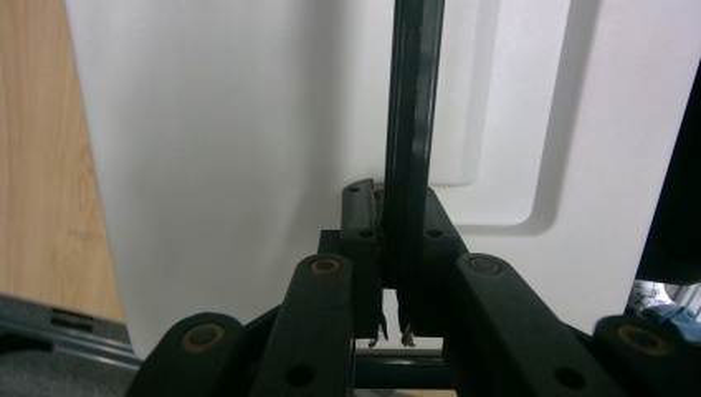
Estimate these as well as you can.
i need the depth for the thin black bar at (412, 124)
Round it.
Approx. 7 cm.
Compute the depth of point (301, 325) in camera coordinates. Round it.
Approx. 6 cm.
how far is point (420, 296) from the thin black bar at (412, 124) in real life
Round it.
Approx. 4 cm.
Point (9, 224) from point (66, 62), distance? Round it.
Approx. 16 cm.
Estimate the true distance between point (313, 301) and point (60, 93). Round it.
Approx. 35 cm.
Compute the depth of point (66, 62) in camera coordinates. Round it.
Approx. 29 cm.
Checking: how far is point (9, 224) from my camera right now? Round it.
Approx. 32 cm.
